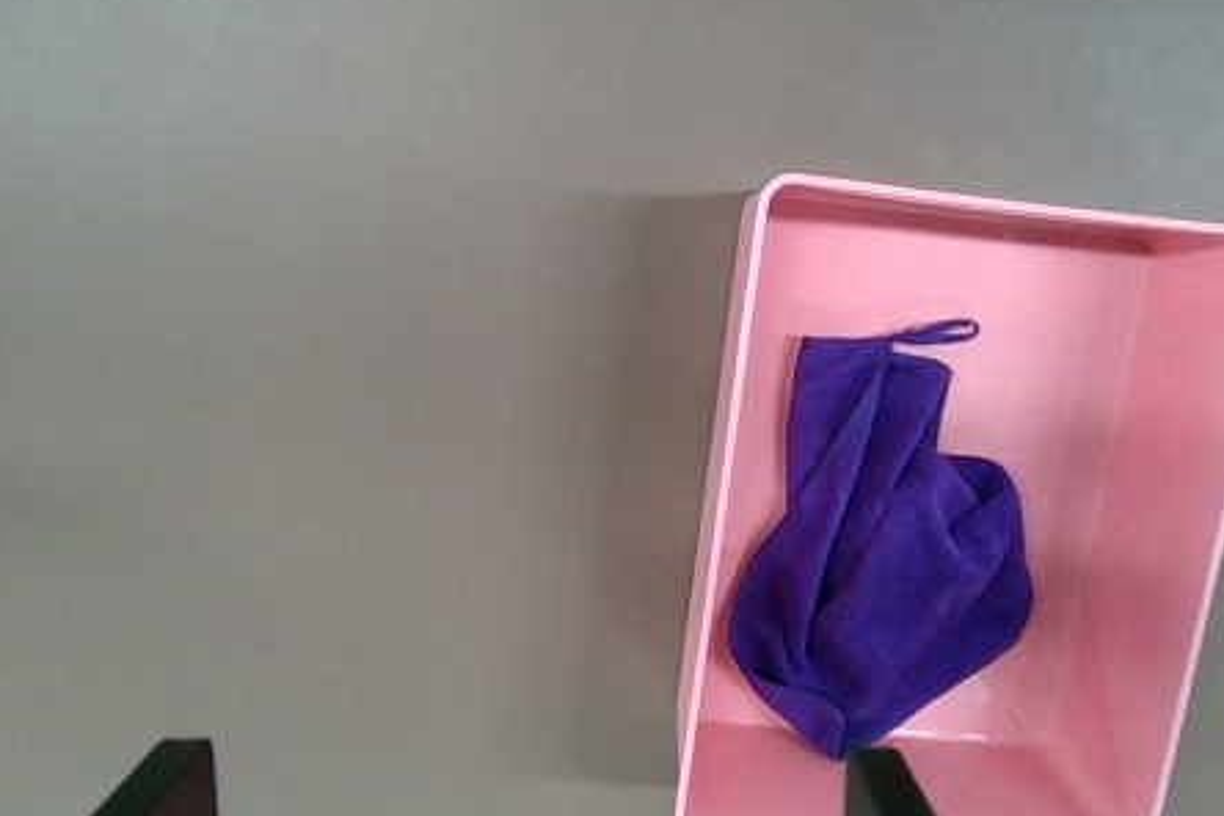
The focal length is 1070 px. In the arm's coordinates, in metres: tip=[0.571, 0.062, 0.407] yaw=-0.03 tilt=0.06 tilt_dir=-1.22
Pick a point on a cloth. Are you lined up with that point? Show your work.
Cloth: at (886, 577)
Going straight down, the gripper lands at: (568, 363)
Offset right in the image: about 0.169 m
Offset up in the image: about -0.116 m
Image right, in the arm's axes = (cos(yaw), sin(yaw)) = (cos(-0.03), sin(-0.03)) = (1.000, -0.030)
Image up, in the arm's axes = (-sin(yaw), cos(yaw)) = (0.030, 1.000)
Move = offset right * image right + offset up * image up = 0.169 * (1.000, -0.030) + (-0.116) * (0.030, 1.000) = (0.166, -0.121) m
Goal = tip + move = (0.571, 0.062) + (0.166, -0.121) = (0.737, -0.059) m
Distance to move = sqrt(0.166^2 + (-0.121)^2) = 0.205 m
Lined up (within 0.02 m)? 0.205 >= 0.02, so no
